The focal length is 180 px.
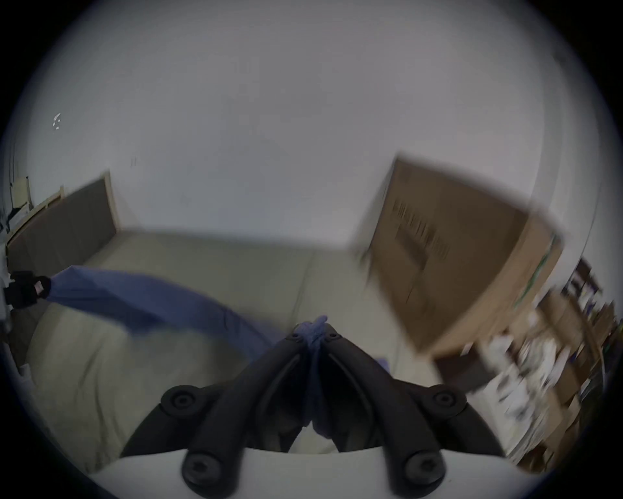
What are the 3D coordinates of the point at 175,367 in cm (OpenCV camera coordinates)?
(-29.7, 25.8, 27.6)

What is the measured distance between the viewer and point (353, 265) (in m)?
0.666

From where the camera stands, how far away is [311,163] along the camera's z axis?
2.265ft

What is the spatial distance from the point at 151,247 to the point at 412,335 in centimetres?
101.5

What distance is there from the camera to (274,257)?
0.651 m

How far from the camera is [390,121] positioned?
22.92 inches

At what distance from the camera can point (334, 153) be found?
2.186ft

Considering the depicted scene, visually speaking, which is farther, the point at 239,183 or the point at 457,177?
the point at 239,183

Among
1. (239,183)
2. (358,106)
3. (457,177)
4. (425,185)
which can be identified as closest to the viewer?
(457,177)

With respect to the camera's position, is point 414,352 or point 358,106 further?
point 358,106

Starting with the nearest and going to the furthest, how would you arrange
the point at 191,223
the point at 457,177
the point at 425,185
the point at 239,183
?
the point at 457,177
the point at 425,185
the point at 239,183
the point at 191,223

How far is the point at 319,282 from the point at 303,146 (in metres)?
0.514

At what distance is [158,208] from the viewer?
0.748 metres

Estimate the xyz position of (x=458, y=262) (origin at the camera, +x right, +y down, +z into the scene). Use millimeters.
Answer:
(351, 30, 347)

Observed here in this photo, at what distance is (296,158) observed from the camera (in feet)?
2.214

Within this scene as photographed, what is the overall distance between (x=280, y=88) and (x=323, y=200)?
1.661 ft

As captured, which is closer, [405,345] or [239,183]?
[405,345]

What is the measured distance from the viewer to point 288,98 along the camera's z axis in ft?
1.750

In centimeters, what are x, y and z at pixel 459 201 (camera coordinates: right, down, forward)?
(36.8, -11.9, 35.2)

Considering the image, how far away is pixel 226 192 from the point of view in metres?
0.741

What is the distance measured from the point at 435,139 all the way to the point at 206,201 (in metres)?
1.092

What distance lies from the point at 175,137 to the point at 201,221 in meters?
0.433

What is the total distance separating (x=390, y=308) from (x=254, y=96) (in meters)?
0.884
